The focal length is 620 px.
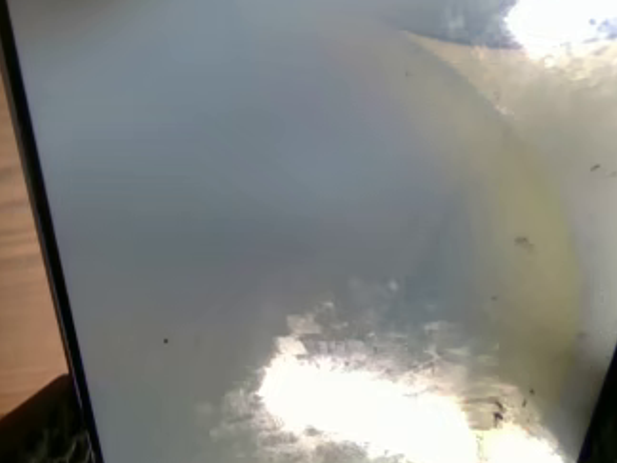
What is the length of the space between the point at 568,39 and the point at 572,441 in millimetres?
59

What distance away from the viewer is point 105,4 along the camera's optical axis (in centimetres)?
6.2

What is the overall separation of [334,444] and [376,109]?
0.172ft

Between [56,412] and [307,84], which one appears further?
[56,412]

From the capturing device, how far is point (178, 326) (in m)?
0.083

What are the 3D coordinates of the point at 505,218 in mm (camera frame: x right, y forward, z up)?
(24, 75, 2)

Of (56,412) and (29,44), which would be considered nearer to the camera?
(29,44)

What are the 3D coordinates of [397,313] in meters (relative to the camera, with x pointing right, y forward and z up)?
(0.012, 0.082, -0.011)

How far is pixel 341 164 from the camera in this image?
0.072 metres

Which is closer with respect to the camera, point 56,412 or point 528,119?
point 528,119

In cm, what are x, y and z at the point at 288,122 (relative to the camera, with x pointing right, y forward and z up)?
(-0.2, 6.9, 1.2)

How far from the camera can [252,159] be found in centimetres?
7.1

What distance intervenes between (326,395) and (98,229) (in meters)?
0.039

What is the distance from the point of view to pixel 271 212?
0.075 metres

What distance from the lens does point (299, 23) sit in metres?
0.064

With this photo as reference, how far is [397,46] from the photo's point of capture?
65 millimetres

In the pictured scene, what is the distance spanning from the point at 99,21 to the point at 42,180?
0.067 feet

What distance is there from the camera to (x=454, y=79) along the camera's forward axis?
2.62 inches

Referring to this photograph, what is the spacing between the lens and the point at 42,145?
0.229 feet

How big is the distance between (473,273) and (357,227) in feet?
0.054
